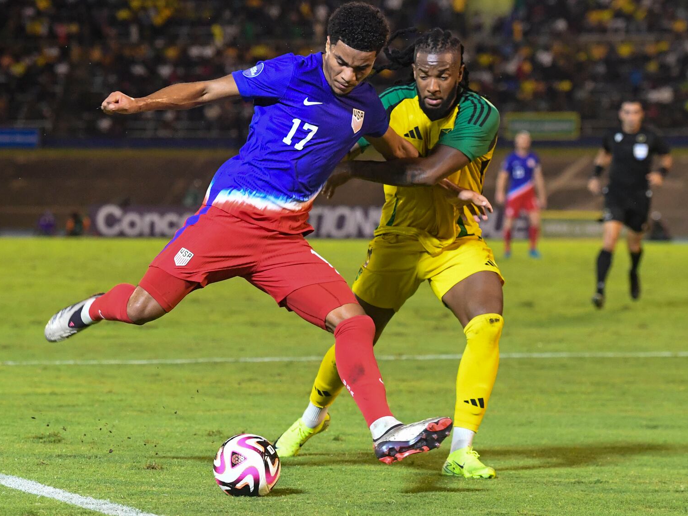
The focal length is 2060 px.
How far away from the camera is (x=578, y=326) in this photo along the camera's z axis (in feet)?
79.8

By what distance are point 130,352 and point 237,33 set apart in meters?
49.9

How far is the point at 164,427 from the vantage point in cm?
1242

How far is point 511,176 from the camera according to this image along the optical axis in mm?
43182

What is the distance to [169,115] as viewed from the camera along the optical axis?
65.3 m

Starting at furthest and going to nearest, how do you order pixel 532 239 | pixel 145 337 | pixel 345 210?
1. pixel 345 210
2. pixel 532 239
3. pixel 145 337

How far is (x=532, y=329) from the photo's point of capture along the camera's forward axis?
23.8m

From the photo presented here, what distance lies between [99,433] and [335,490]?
2841mm

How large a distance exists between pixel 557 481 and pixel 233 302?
18.6 meters

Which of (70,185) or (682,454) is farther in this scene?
(70,185)

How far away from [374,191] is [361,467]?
53.9 metres

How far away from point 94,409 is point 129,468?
3.71 m

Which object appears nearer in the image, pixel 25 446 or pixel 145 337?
pixel 25 446

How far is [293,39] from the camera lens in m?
66.8

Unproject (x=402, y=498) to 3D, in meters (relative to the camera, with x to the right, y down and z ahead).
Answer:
(0.26, 1.05, 9.02)

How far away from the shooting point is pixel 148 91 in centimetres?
6739

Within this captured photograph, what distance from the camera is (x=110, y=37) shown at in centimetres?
6833

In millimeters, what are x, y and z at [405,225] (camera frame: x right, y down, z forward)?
(340, -180, 11312)

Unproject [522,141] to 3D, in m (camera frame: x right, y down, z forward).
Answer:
(3.64, -2.37, 41.99)

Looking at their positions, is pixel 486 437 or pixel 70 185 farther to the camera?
pixel 70 185

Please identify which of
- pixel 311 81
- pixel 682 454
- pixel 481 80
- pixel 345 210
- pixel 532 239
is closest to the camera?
pixel 311 81

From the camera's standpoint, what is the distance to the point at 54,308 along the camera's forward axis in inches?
1023

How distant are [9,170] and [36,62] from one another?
4121 millimetres
